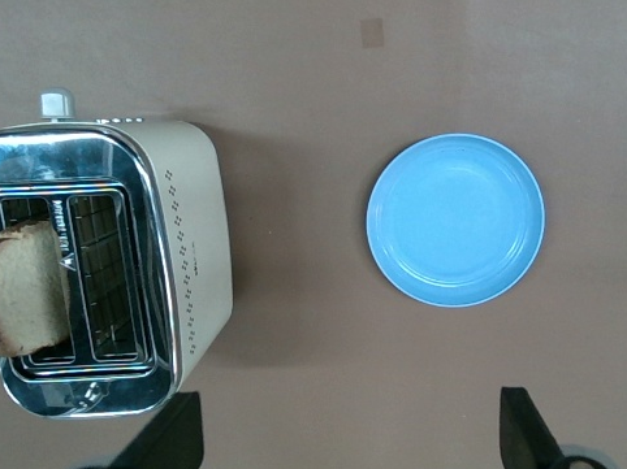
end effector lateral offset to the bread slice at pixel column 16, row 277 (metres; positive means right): -0.270
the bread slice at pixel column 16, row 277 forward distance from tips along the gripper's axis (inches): 8.4
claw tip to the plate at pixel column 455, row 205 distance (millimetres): 425
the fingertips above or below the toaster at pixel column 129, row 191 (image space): below
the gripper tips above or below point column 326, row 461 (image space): above
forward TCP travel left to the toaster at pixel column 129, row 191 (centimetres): 22.9
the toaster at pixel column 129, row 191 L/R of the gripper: left
